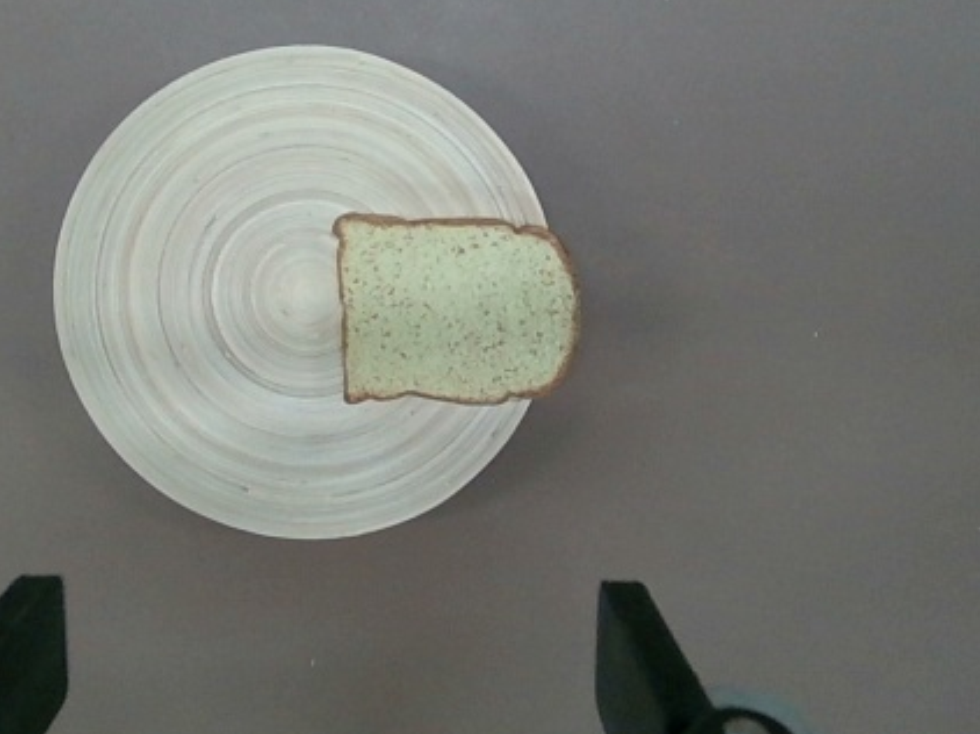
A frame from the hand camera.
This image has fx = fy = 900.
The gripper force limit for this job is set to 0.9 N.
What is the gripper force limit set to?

0.9 N

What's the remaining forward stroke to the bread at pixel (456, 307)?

About 36.7 centimetres.

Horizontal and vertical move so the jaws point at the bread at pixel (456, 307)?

Right by 4.7 centimetres; up by 0.1 centimetres.

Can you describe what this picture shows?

A slice of bread with a brown crust lies partly over the edge of a round, pale plate on a grey surface, with two dark gripper fingers at the bottom.

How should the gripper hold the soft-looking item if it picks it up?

Gently, by its crust edges

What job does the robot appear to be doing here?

Placing or picking up bread on a plate

